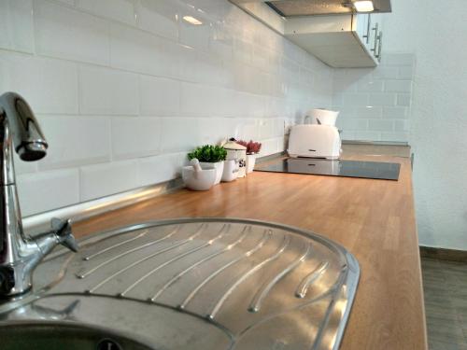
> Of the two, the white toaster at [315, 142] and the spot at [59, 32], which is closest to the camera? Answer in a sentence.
Of the spot at [59, 32] and the white toaster at [315, 142], the one nearer the lens is the spot at [59, 32].
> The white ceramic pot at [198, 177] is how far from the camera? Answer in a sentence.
The white ceramic pot at [198, 177] appears at a camera distance of 2.06 m.
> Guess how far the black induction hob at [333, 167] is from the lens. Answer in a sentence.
The black induction hob at [333, 167] lies at roughly 2.70 m from the camera.
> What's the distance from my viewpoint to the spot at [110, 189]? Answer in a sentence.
From the viewpoint of this photo, the spot at [110, 189] is 1.83 m away.
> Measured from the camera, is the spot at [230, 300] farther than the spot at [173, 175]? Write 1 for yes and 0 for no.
0
